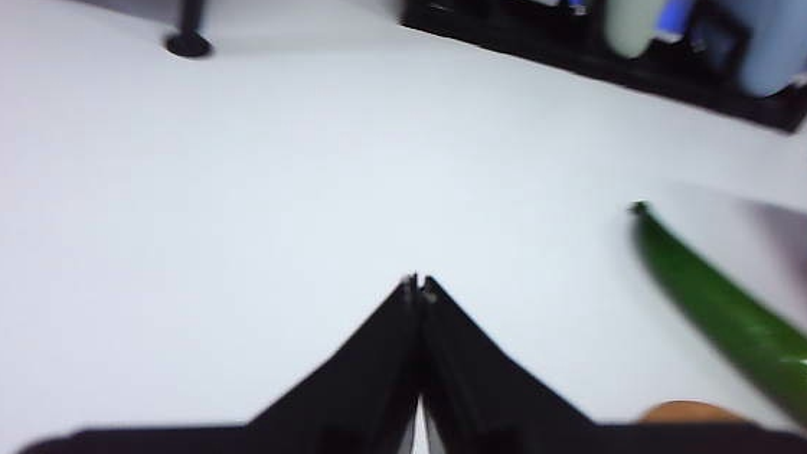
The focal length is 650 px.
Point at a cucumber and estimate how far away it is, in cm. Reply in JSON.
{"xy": [739, 317], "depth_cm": 32.2}
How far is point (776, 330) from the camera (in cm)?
31.3
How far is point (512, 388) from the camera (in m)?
0.087
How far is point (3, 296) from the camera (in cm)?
22.6
